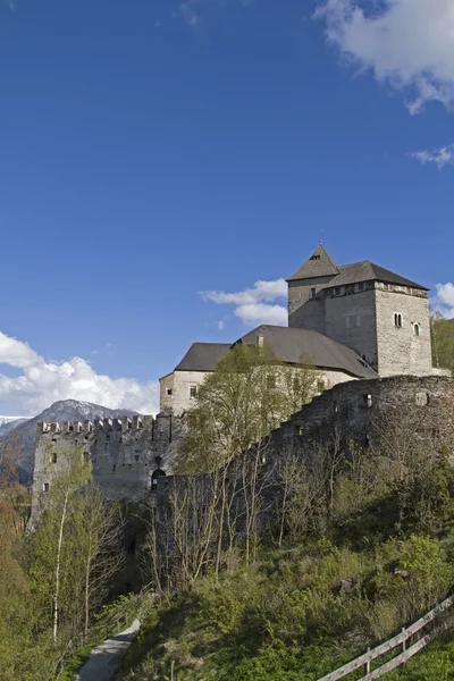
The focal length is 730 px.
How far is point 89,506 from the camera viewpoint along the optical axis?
36.4 m

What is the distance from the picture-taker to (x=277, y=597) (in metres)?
17.7

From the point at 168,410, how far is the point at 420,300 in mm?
22966

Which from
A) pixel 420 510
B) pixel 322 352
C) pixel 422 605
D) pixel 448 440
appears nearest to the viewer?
pixel 422 605

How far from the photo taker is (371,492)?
23.2 metres

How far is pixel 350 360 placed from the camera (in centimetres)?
5422

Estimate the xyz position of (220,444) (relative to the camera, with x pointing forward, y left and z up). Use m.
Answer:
(37.72, 0.32, -5.35)

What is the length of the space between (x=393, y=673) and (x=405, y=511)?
8821 millimetres

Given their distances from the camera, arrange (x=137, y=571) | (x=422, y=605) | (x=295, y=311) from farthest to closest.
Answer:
1. (x=295, y=311)
2. (x=137, y=571)
3. (x=422, y=605)

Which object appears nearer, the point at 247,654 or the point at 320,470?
the point at 247,654

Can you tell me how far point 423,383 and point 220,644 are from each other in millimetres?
12398

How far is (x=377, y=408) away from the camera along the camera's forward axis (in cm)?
2612

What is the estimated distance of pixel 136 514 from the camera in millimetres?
38625

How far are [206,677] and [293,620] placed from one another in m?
2.24

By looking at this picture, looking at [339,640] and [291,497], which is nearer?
[339,640]

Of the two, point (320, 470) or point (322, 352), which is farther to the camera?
point (322, 352)

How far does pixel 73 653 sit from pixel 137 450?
61.9 ft

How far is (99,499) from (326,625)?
2104 cm

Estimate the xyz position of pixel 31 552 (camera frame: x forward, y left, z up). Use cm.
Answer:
(3581, 958, -1036)

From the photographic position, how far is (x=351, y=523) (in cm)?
2167

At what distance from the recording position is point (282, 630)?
16000 mm

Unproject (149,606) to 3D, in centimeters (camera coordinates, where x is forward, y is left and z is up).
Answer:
(2375, 252, -864)

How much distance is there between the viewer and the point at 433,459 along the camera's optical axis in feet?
77.5
